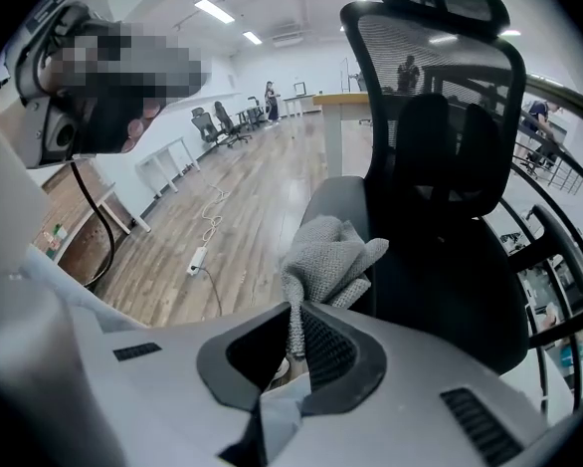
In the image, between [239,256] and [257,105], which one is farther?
[257,105]

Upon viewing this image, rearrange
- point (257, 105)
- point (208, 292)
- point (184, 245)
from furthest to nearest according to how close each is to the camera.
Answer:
1. point (257, 105)
2. point (184, 245)
3. point (208, 292)

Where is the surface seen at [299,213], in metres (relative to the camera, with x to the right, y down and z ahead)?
(0.066, -0.155, 1.157)

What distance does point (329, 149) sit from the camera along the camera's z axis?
0.416m

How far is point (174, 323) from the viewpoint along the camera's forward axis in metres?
0.731

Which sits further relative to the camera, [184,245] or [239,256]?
[184,245]

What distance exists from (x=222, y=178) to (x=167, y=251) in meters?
1.243

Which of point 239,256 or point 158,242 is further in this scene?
point 158,242

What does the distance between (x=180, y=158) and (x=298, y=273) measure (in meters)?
3.656

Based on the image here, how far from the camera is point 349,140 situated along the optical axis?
2.023 m

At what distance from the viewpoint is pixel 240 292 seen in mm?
818

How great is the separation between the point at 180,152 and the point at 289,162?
2444 millimetres

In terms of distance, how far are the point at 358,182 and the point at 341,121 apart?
275mm

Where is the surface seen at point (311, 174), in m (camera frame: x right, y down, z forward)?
(0.216, -0.628, 1.525)

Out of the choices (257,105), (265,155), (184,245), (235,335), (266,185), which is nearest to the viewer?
(235,335)

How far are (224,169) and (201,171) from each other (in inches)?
25.95

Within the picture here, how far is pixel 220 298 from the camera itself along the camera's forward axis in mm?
811

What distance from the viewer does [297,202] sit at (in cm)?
125.0

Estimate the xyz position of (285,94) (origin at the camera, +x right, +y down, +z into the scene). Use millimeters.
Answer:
(-240, -4207, 3534)

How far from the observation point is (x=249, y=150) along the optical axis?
2.644 metres

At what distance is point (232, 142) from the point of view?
3.316 meters

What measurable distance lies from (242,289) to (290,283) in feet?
2.694

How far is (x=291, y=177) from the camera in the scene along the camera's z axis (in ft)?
5.157
